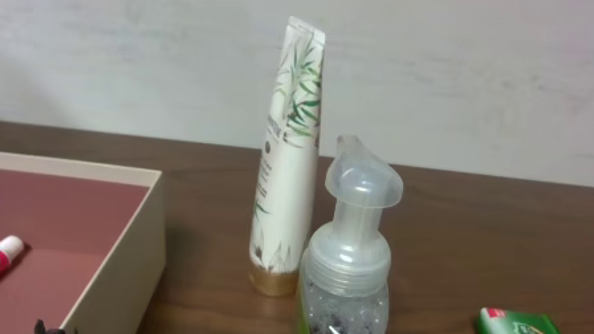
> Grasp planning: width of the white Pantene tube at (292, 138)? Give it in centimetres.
It's about 4.0 centimetres across.
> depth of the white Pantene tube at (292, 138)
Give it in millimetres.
About 292 millimetres.
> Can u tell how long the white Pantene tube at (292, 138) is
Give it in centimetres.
Around 20.9 centimetres, longest side.
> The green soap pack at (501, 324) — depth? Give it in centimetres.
Close to 31.9 centimetres.
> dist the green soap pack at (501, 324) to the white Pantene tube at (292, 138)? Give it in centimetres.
I get 20.8 centimetres.
